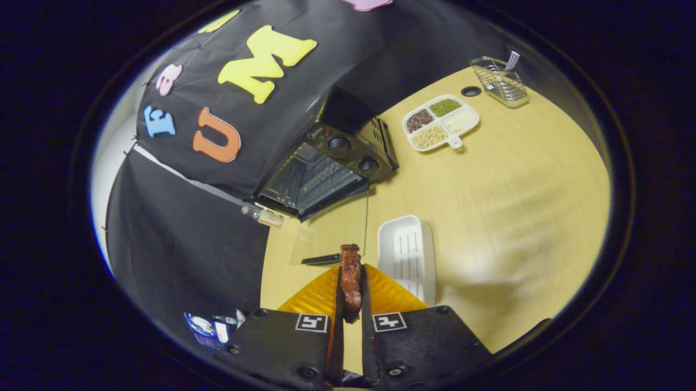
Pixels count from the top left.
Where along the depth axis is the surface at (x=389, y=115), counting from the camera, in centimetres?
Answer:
48 cm.
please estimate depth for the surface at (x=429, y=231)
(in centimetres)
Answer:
23 cm.
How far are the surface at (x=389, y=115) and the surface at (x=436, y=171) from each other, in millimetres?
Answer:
313 mm.
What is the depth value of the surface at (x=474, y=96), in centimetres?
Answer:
25 cm.
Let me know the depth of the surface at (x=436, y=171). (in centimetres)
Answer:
29 cm.
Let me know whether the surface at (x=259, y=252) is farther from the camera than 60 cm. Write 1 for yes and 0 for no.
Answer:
1
